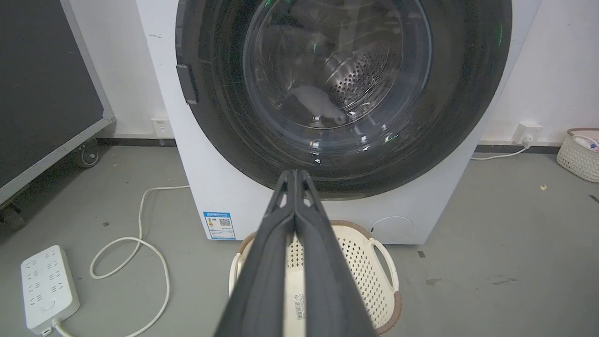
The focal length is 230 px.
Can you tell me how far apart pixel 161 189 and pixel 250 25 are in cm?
75.9

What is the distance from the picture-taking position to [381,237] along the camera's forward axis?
2.044ft

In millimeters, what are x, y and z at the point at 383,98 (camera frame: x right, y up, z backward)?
(167, 126, -448)

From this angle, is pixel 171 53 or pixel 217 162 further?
pixel 217 162

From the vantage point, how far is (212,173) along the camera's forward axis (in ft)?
1.667

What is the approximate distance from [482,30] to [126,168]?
1.247 meters

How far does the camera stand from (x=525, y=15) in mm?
321

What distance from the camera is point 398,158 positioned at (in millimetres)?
433

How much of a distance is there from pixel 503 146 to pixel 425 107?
100.8 centimetres

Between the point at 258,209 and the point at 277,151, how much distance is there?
18.9cm

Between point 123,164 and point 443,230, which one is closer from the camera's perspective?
point 443,230

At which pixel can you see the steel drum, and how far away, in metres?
(355,80), 0.434 metres

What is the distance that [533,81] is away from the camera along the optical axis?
894mm

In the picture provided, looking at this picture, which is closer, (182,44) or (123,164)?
(182,44)

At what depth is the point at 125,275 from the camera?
1.938 feet

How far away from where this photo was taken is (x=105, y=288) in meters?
0.560

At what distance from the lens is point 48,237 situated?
0.688 metres

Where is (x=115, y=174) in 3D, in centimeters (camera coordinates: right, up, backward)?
(-79.1, -4.9, -96.5)
